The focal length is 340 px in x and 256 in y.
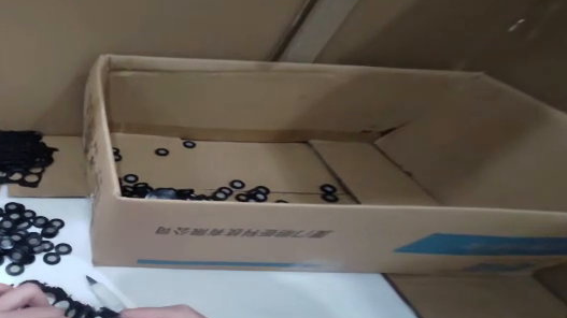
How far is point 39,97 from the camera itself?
1.392 ft

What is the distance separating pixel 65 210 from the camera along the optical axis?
346mm

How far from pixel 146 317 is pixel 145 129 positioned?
0.381m

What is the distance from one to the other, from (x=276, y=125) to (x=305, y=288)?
1.035 ft

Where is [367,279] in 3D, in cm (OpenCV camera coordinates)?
(8.7, 17.5, 45.3)

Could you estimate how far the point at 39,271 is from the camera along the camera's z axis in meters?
0.265

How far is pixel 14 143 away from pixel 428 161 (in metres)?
0.575

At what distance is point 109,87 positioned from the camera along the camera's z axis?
42.7 cm

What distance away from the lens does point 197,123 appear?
1.773ft

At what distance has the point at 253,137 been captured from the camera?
603mm

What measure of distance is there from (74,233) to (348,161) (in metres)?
0.509

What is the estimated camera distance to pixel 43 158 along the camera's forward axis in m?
0.401

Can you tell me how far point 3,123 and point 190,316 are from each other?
1.439 feet

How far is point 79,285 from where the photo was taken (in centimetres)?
27.4

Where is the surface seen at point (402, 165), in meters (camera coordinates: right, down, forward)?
(0.151, 0.020, 0.672)

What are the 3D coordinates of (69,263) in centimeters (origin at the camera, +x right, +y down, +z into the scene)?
(-18.9, 13.6, 29.1)

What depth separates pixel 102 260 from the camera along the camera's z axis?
293 mm
